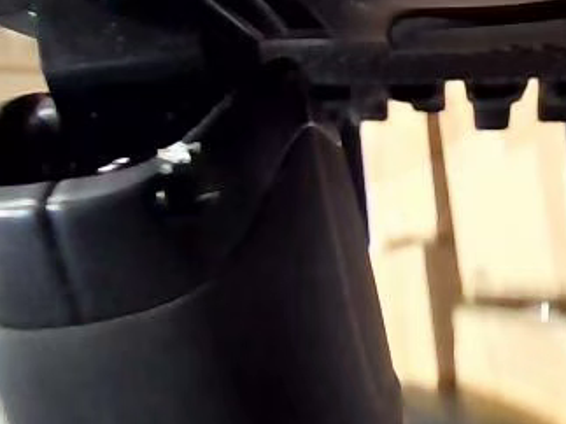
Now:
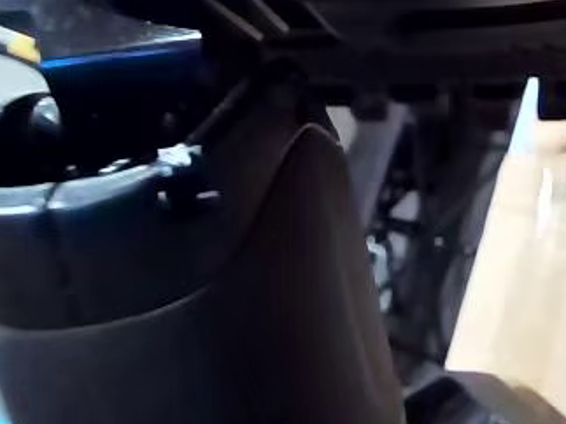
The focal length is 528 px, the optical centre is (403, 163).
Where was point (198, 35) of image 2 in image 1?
on the gripper
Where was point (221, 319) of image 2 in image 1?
on the gripper
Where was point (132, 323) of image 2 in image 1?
on the gripper
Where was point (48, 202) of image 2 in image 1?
on the gripper
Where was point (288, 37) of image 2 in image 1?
on the gripper
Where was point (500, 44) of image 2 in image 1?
on the gripper
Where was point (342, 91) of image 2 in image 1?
on the gripper
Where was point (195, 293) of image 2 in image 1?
on the gripper
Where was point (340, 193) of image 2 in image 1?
on the gripper
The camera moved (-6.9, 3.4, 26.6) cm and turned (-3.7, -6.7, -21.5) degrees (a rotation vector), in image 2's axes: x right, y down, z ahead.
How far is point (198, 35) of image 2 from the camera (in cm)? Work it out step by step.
Same point in image 1: it moves with the camera, so can't triangulate
Depth by eye ≈ 5.4 cm
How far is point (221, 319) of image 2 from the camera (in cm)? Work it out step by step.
Same point in image 1: it moves with the camera, so can't triangulate
Depth by eye ≈ 5.4 cm
